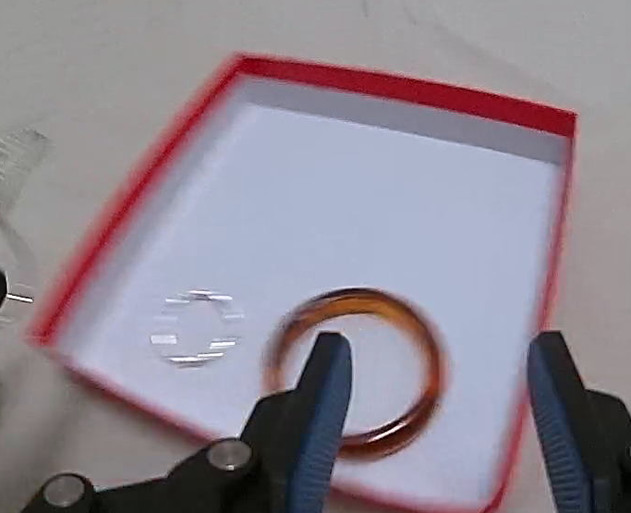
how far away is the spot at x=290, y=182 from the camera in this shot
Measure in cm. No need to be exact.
Roughly 31 centimetres from the viewpoint.

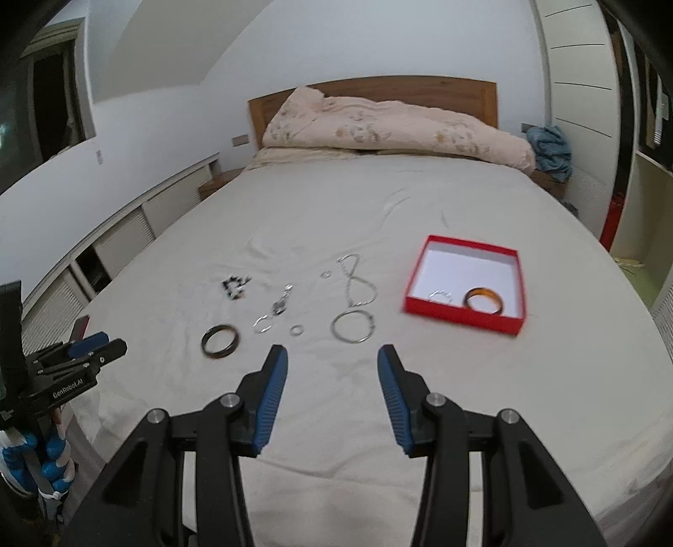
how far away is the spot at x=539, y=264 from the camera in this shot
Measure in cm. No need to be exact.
Roughly 45 centimetres from the viewpoint.

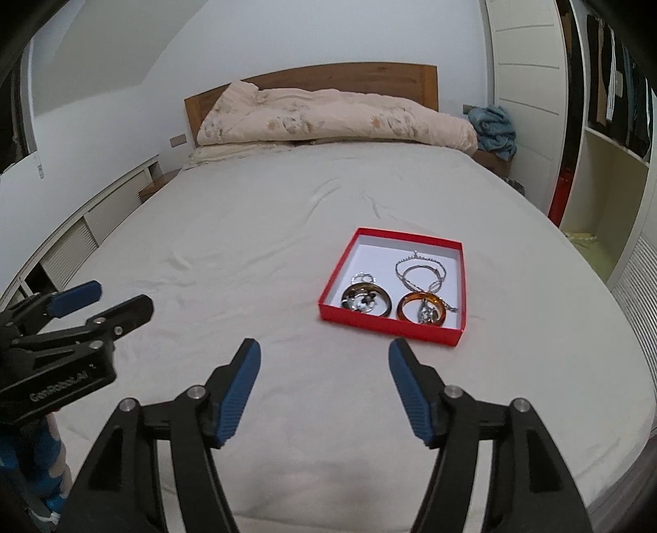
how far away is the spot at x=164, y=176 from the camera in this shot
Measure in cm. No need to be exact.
Roughly 168 centimetres from the viewpoint.

